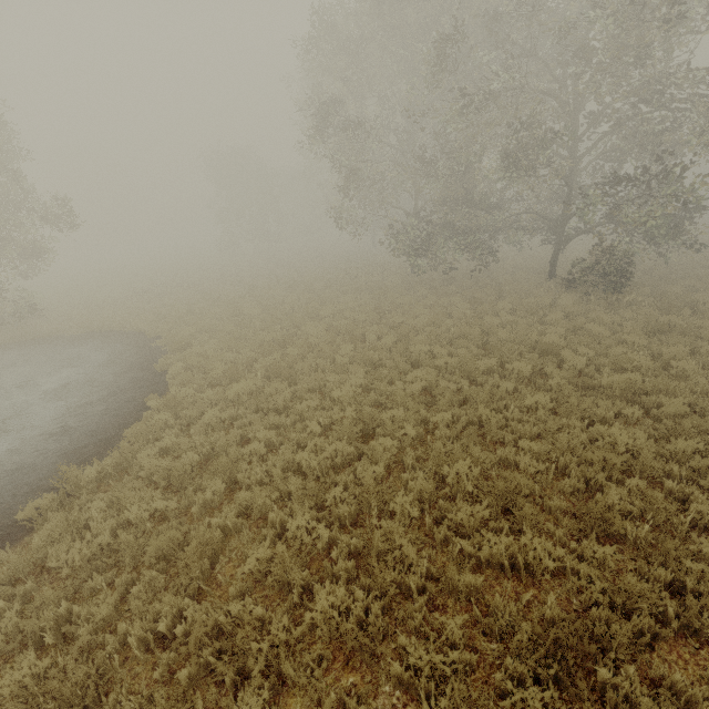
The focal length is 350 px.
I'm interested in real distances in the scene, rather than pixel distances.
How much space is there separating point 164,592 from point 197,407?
17.5 ft

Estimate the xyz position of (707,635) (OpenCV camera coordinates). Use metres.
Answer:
(3.98, 3.17, 4.00)

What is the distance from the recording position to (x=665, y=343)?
34.5 ft

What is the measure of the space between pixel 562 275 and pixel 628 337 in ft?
33.5

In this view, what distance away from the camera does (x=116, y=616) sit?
472 centimetres

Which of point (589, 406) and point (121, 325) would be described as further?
point (121, 325)

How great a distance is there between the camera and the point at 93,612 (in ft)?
14.8

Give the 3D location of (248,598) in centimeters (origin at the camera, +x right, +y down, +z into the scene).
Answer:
(-137, 317, 459)

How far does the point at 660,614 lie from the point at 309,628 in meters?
4.23

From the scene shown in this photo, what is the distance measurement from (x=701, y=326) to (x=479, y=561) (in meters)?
12.7

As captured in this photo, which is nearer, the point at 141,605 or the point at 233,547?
the point at 141,605

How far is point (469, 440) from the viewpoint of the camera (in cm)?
712

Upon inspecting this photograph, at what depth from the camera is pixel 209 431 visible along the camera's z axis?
329 inches

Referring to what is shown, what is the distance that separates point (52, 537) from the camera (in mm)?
5773

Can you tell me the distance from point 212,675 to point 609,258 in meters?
19.1

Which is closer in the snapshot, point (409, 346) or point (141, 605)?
point (141, 605)

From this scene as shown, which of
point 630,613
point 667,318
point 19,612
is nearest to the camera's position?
point 630,613

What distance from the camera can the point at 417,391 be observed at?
9.08 m

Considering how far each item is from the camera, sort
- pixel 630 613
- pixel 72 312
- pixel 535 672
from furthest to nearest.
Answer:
pixel 72 312 → pixel 630 613 → pixel 535 672

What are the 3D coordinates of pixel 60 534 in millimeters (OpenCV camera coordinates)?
(-4832, 2958, 5824)

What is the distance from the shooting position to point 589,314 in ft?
43.7
